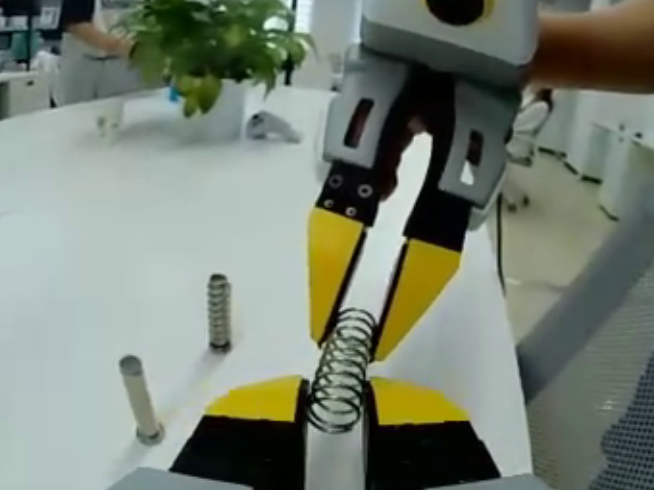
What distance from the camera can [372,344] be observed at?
14.3cm

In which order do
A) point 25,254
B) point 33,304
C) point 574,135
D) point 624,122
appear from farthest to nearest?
point 574,135
point 624,122
point 25,254
point 33,304

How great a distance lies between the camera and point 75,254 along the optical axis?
1.134 ft

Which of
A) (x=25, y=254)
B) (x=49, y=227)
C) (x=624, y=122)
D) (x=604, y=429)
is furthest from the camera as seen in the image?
(x=624, y=122)

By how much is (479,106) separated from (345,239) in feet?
0.28

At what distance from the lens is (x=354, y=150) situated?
6.28 inches

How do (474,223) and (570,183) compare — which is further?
(570,183)

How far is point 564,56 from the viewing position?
0.24 metres

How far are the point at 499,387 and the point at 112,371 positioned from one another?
0.26 m

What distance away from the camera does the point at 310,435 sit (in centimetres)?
21.6

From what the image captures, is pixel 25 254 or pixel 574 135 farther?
pixel 574 135

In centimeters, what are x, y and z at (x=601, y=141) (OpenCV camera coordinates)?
(306.8, -106.9, 369.3)

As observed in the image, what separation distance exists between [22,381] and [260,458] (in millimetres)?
229

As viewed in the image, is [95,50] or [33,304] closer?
[33,304]

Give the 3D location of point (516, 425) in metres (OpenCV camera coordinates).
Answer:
(0.118, 0.120, 0.224)

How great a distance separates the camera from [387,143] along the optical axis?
0.17 metres

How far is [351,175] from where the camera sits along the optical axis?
157mm

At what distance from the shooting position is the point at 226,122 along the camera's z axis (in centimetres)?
78.2

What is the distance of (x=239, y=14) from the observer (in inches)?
26.65

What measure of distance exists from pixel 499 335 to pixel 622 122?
4637mm

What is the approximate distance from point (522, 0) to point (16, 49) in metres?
4.49

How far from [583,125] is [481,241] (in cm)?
471.4

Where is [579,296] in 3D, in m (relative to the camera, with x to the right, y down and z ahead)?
(0.188, 0.045, 0.262)
